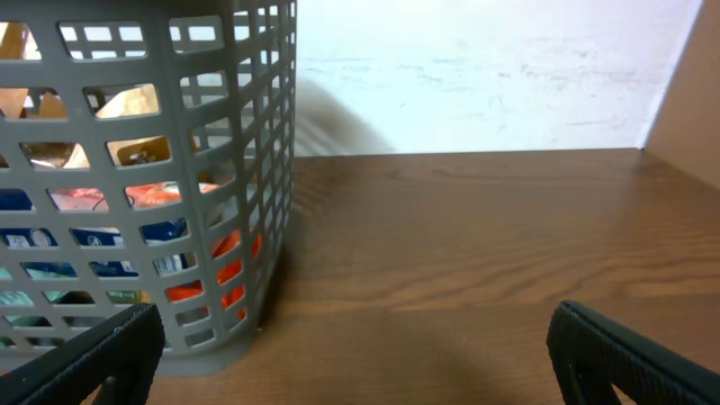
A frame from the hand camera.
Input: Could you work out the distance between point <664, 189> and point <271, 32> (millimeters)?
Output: 575 millimeters.
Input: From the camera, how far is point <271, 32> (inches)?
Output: 9.5 inches.
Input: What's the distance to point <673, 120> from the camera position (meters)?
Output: 0.585 meters.
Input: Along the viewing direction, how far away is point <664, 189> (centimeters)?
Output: 51.6 centimeters.
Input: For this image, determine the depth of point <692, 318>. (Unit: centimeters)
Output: 31.5 centimeters.
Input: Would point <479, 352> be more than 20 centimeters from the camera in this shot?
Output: Yes.
